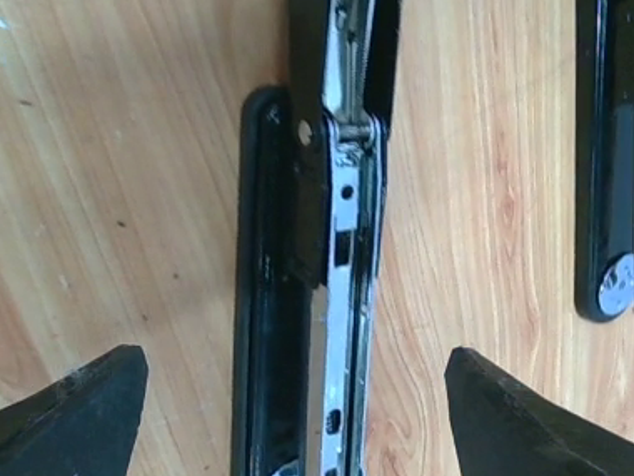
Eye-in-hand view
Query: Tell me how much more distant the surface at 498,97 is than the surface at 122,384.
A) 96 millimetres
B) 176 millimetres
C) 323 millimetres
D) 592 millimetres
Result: A
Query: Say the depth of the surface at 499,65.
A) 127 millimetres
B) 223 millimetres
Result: B
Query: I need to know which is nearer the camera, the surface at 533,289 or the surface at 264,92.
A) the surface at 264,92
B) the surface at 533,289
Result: A
